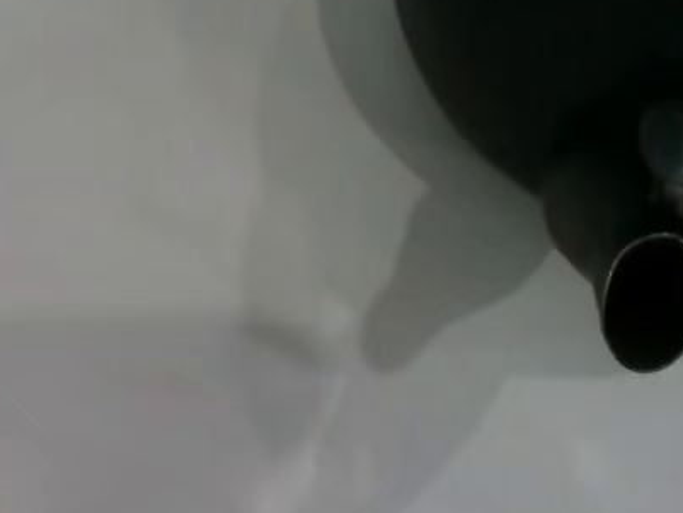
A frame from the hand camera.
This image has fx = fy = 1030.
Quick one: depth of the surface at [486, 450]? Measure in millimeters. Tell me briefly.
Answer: The camera is 240 millimeters from the surface at [486, 450].
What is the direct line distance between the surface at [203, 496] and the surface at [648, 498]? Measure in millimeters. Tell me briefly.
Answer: About 100 millimeters.
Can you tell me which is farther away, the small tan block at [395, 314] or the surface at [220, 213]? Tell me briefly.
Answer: I can't answer that: there isn't a small tan block in the photo.
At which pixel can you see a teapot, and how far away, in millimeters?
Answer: [568, 2], 190 millimeters
